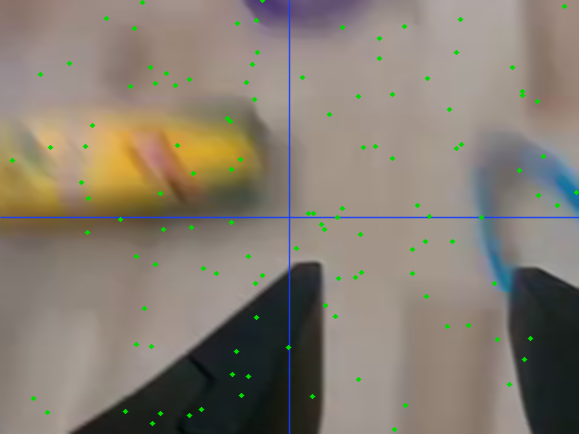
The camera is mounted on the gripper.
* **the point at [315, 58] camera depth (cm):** 28.2
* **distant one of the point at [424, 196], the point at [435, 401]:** point at [424, 196]
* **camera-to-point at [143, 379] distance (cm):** 22.6
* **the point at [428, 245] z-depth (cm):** 23.5
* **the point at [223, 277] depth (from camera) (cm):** 23.9
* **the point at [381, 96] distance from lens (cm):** 26.8
